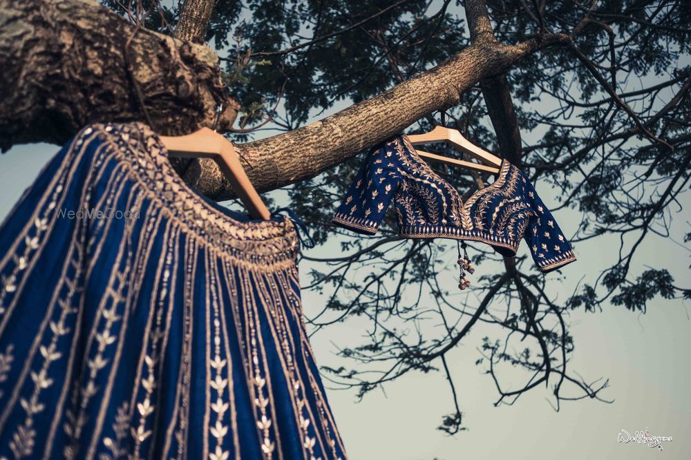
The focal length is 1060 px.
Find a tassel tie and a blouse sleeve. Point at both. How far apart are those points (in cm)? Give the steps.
Tassel tie: pixel (464, 266), depth ≈ 298.6 cm
Blouse sleeve: pixel (546, 237), depth ≈ 317.0 cm
Offset across the image ≈ 27.7 cm
Depth offset = 317.0 - 298.6 = 18.4 cm
Total distance = sqrt(offset across the image^2 + depth offset^2) = sqrt(27.7^2 + 18.4^2) = 33.3 cm
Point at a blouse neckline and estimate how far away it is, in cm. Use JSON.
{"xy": [452, 189], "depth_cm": 291.8}
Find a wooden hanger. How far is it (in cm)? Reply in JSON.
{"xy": [224, 161], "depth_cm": 233.9}
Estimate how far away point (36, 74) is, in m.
2.116
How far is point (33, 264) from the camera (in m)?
2.032
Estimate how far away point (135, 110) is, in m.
2.258
